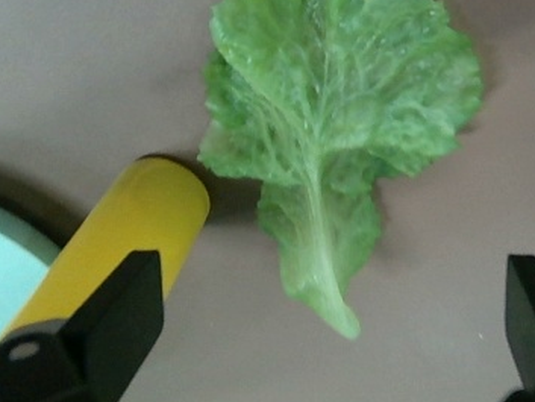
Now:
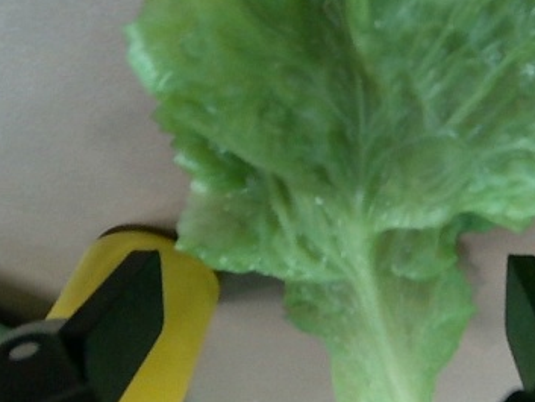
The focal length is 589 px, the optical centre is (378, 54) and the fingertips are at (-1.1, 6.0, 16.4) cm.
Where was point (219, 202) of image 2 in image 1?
[226, 135]
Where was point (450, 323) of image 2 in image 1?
[363, 238]
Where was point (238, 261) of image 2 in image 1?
[236, 169]
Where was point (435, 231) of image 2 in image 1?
[360, 166]
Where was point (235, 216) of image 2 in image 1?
[236, 145]
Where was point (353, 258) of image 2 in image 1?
[309, 169]
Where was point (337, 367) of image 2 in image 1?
[286, 259]
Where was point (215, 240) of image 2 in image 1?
[222, 156]
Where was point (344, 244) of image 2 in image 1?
[304, 159]
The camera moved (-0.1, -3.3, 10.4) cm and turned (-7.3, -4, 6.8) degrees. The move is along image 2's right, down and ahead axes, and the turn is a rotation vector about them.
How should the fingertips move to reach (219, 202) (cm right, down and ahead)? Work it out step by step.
Match in image 1: (226, 135)
Lens distortion: small
Without the rotation = (226, 135) rotated by (7.3, 4, -6.8) degrees = (276, 73)
Disparity in y = 73 − 202 = -129 px
Pixels from centre = 73 − 54 = 19 px
Depth = (focal length × move down − pixels from centre × move ahead) ÷ disparity = (589 × (-3.3) − 19 × 10.4) ÷ (-129) = (-1943.7 − 197.6) ÷ (-129) = -2141.3 ÷ (-129) = 16.6 cm
Right of the camera = (x − centre x) × depth ÷ focal length = (219 − 378) × 16.6 ÷ 589 = -4.5 cm
Down from the camera = (y − centre y) × depth ÷ focal length = (202 − 54) × 16.6 ÷ 589 = 4.2 cm
Offset = (right, down, depth) − fingertips = (-4.5, 4.2, 16.6) − (-1.1, 6.0, 16.4) = (-3.4, -1.8, 0.2) cm
Would the fingertips close on that exact spot? maybe
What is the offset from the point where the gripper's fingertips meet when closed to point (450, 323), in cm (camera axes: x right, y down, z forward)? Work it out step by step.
Match in image 1: (363, 238)
Lens distortion: small
Without the rotation = (363, 238) rotated by (7.3, 4, -6.8) degrees = (421, 157)
Disparity in y = 157 − 323 = -166 px
Pixels from centre = 157 − 54 = 103 px
Depth = (focal length × move down − pixels from centre × move ahead) ÷ disparity = (589 × (-3.3) − 103 × 10.4) ÷ (-166) = (-1943.7 − 1071.2) ÷ (-166) = -3014.9 ÷ (-166) = 18.2 cm
Right of the camera ≈ 2.3 cm
Down from the camera ≈ 8.4 cm
Offset = (right, down, depth) − fingertips = (2.3, 8.4, 18.2) − (-1.1, 6.0, 16.4) = (3.4, 2.4, 1.8) cm
Would the fingertips close on that exact spot? no
